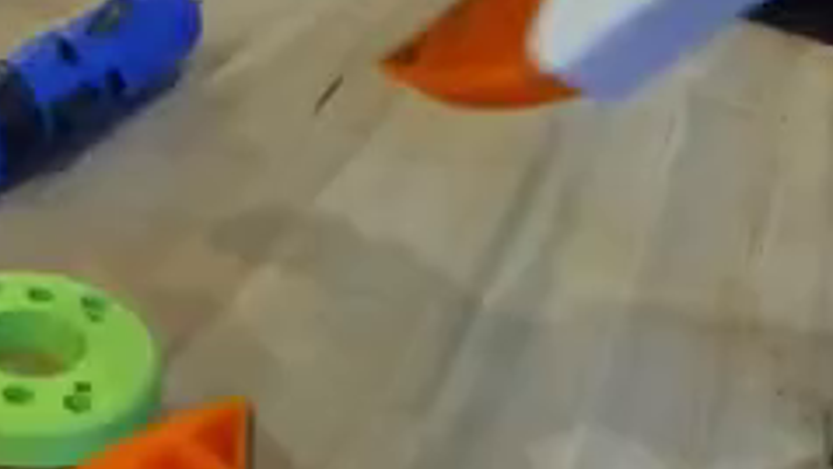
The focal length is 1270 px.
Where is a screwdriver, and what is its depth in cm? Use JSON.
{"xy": [47, 92], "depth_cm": 54.2}
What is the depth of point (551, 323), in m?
0.537
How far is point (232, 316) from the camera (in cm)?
49.9
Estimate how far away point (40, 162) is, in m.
0.545
